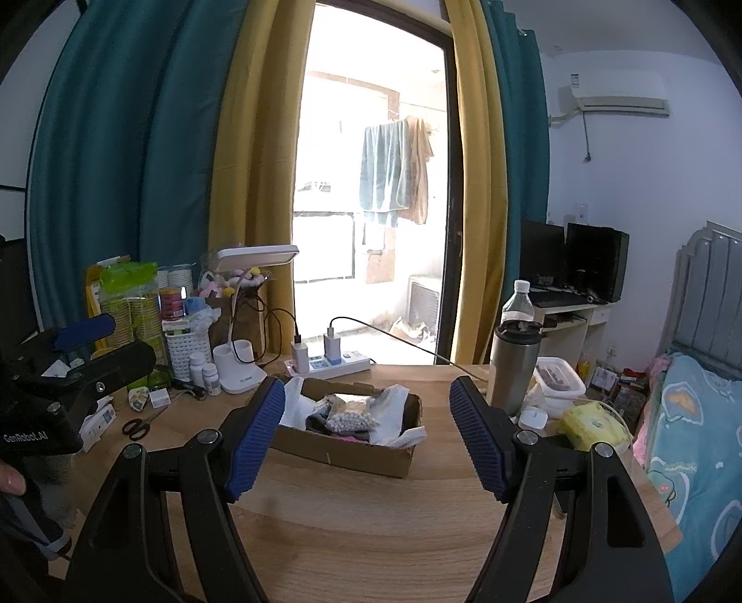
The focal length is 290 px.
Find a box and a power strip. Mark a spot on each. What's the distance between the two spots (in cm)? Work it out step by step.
Box: pixel (364, 457), depth ≈ 33.5 cm
Power strip: pixel (351, 361), depth ≈ 63.5 cm
Difference across the image ≈ 7.7 cm
Depth difference = 63.5 - 33.5 = 30.0 cm
Total distance = √(difference across the image² + depth difference²) = √(7.7² + 30.0²) = 31.0 cm
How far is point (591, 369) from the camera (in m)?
1.53
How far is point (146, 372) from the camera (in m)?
0.12
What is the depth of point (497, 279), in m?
1.11
